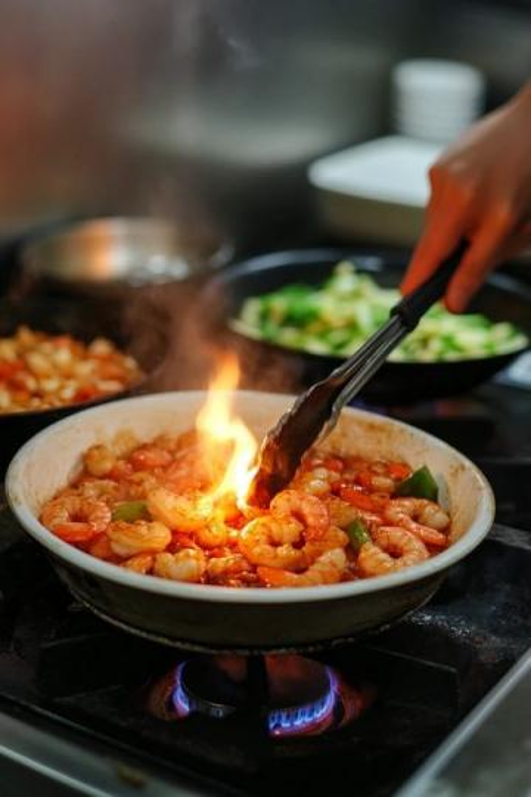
How wide must the gripper open to fit around the stacked white plate seen at [435, 98]? approx. 0.11 m
Looking at this photo, what's the depth of the stacked white plate seen at [435, 98]? approx. 2.08 m
What's nearer the camera in this picture, the metal tongs seen at [339, 387] or the white ceramic pan seen at [241, 604]? the white ceramic pan
Estimate the physical length of the white ceramic pan seen at [241, 604] from the picture. approx. 0.25 m
Q: distance between the white container seen at [375, 189] and the white ceramic pan seen at [241, 604]? approx. 0.96 m
How far is the metal tongs seen at [339, 387] located from the stacked white plate seen at [435, 98]? approx. 1.01 m
